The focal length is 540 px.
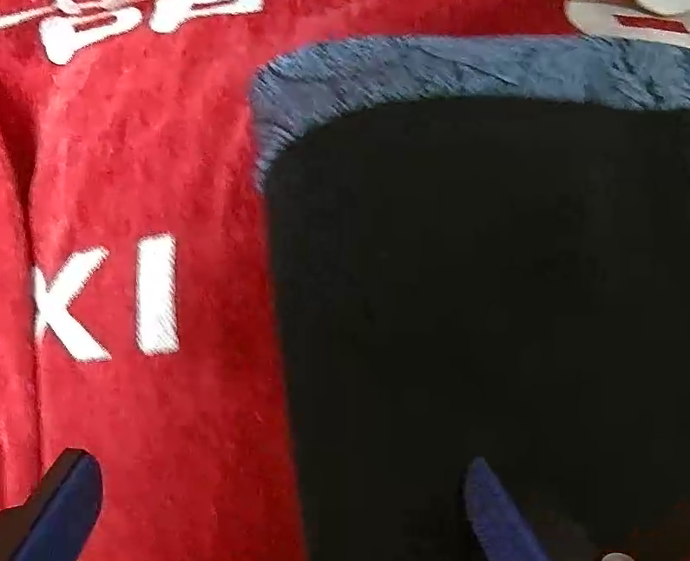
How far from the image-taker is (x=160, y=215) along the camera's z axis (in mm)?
220

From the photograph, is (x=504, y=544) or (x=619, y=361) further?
(x=619, y=361)

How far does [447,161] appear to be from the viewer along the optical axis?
15.0 cm

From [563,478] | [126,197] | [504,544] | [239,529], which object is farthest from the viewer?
[126,197]

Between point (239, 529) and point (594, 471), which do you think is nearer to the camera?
point (594, 471)

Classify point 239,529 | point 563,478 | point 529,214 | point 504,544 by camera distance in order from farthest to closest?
point 239,529 → point 529,214 → point 563,478 → point 504,544

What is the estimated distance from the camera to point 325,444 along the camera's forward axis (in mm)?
134

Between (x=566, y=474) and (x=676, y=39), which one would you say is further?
(x=676, y=39)

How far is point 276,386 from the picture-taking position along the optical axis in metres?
0.191

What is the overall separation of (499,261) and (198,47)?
0.669ft

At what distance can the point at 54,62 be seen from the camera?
0.915 ft

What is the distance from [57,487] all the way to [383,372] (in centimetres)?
8.2

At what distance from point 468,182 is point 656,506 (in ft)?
0.357

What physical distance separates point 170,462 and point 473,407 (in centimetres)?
11.8

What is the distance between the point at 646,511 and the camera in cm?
12.5

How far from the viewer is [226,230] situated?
21.4 centimetres

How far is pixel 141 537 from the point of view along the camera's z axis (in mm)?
178

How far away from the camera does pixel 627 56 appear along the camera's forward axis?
0.180m

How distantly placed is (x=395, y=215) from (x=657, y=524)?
4.64 inches

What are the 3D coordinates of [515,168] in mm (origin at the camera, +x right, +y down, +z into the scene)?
(51, -33, 151)

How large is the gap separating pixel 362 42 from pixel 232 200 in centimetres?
8.8

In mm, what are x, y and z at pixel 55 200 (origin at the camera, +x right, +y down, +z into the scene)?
(-141, -41, 235)

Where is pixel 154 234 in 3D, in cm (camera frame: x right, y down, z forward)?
(-8.0, -2.0, 21.8)
